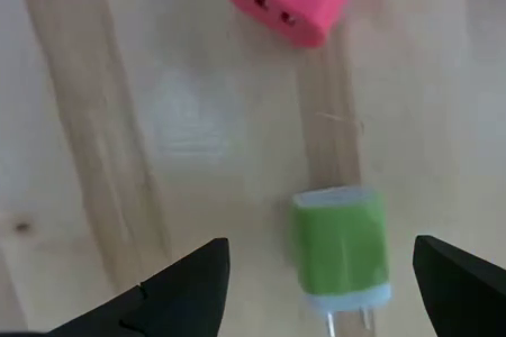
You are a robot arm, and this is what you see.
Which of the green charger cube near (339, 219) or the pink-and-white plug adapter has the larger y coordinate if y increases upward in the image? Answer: the pink-and-white plug adapter
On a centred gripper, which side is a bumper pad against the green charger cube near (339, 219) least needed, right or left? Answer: left
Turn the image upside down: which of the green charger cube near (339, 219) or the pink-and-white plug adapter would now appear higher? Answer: the green charger cube
